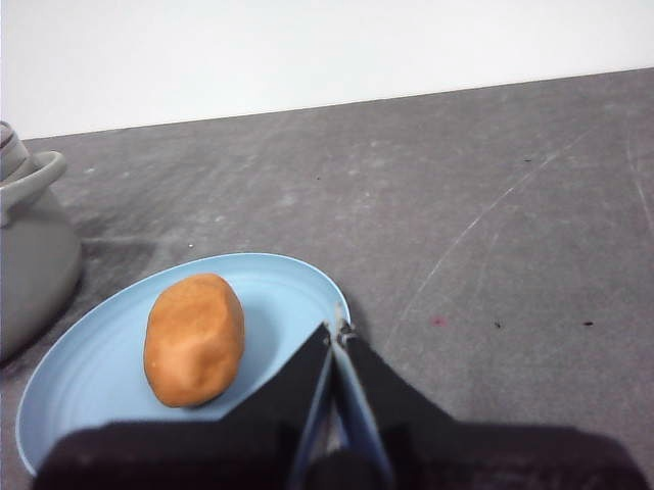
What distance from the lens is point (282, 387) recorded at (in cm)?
9.0

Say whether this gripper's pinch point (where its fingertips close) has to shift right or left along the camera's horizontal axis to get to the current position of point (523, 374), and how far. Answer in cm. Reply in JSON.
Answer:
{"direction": "right", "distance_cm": 10.6}

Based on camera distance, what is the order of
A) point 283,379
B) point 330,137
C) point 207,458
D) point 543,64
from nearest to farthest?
point 207,458
point 283,379
point 330,137
point 543,64

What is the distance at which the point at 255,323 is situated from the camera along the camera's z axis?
0.327m

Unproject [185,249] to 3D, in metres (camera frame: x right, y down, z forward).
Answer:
(-0.142, 0.006, 0.439)

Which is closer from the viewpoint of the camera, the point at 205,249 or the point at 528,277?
the point at 528,277

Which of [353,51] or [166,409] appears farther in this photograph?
[353,51]

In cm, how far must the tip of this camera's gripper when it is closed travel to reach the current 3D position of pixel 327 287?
18.9

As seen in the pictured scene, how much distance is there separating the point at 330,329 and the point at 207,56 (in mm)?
752

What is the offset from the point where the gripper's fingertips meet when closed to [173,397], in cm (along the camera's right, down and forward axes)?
(-8.6, 5.6, 11.3)

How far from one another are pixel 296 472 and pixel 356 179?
0.451 metres

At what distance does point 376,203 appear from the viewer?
1.492ft

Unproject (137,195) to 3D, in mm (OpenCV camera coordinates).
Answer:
(-244, -60, 571)

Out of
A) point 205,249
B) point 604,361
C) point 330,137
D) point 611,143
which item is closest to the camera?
point 604,361

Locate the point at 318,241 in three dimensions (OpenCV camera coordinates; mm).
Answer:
(-15, -2, 414)

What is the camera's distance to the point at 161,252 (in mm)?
442

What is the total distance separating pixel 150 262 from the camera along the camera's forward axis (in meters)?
0.428

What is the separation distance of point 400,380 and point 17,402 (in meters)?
0.316

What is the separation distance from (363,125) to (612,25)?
0.367 m

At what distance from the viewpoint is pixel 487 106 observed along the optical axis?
0.630 metres

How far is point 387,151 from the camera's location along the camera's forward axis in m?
0.560

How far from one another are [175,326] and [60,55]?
2.507 ft

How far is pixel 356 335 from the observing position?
0.382 feet

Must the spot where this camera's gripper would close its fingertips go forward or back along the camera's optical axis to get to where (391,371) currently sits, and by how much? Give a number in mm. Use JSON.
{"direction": "back", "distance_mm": 35}

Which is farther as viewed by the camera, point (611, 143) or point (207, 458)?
point (611, 143)

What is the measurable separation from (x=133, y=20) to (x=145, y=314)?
1.983ft

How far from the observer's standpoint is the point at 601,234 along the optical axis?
353 millimetres
